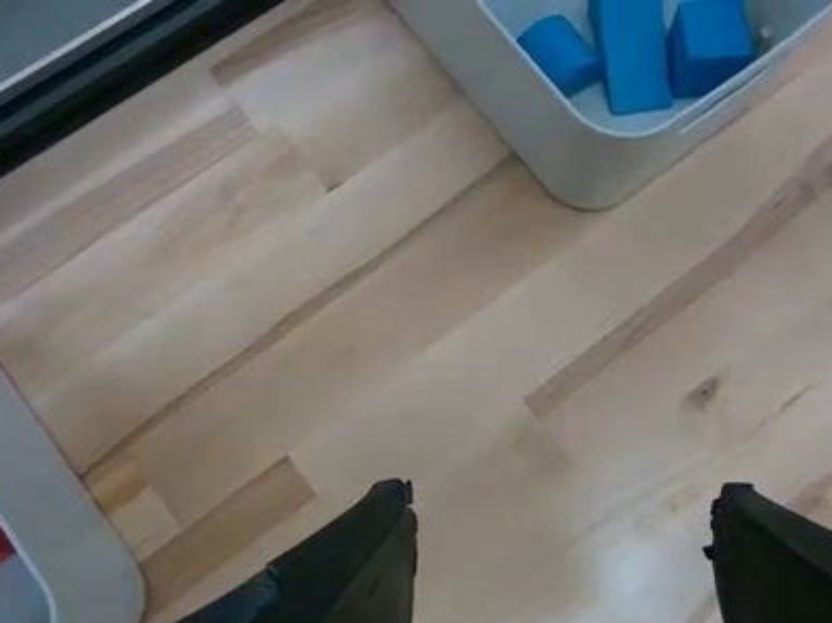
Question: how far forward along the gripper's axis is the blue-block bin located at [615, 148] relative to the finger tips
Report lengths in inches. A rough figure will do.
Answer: 7 in

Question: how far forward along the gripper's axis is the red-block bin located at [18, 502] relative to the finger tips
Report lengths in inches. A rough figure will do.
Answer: 4 in

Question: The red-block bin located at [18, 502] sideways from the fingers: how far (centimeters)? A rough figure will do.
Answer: 17 cm left

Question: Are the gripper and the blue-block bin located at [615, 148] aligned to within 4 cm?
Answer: no

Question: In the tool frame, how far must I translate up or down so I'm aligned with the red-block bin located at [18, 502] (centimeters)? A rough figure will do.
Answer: 6 cm down

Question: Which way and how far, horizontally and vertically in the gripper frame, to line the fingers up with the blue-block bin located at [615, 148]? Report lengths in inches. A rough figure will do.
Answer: 1 in right, 2 in up

